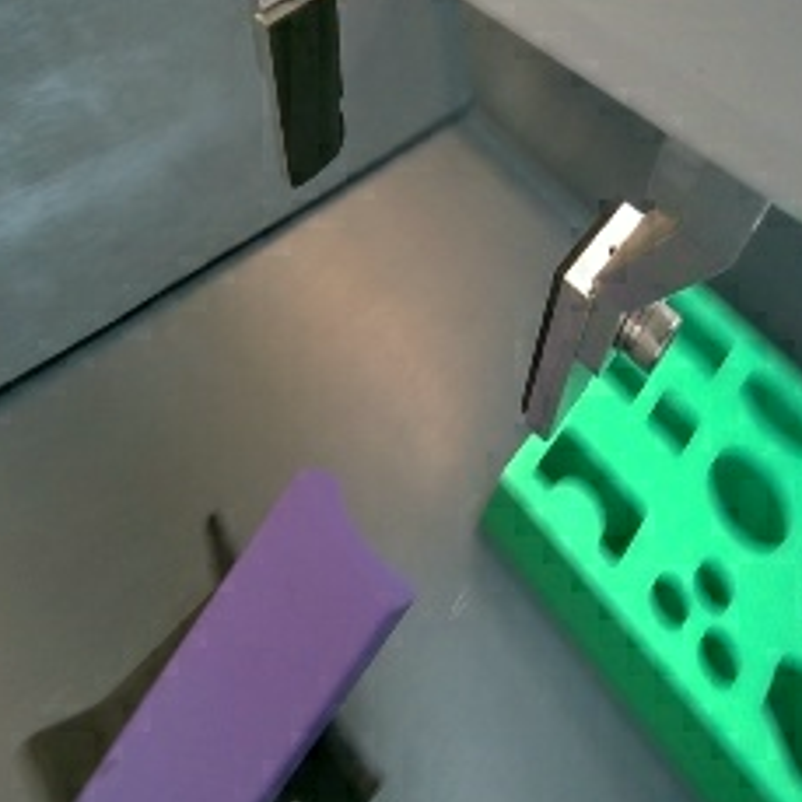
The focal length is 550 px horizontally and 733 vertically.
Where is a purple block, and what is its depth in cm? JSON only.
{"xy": [299, 618], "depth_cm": 21.6}
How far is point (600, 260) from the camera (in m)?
0.11
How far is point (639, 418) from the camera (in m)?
0.36
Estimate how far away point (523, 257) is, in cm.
49.4
